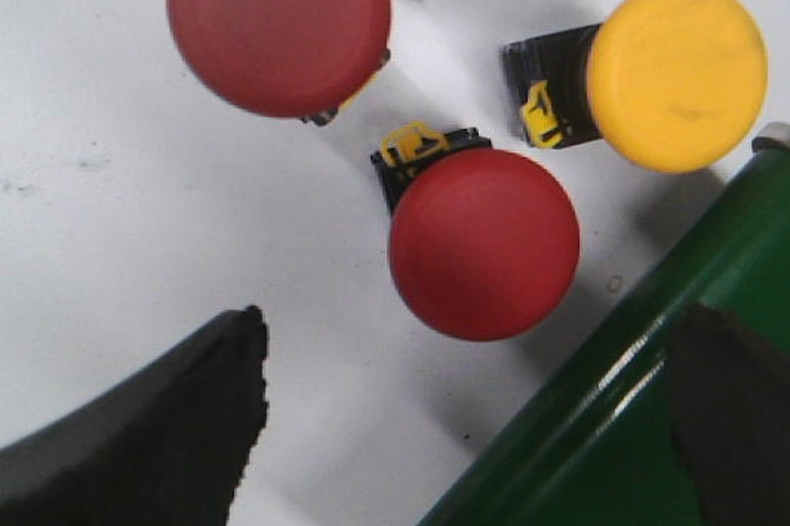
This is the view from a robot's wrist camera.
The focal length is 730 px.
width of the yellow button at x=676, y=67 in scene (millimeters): 38
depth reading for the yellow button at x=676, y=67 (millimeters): 145
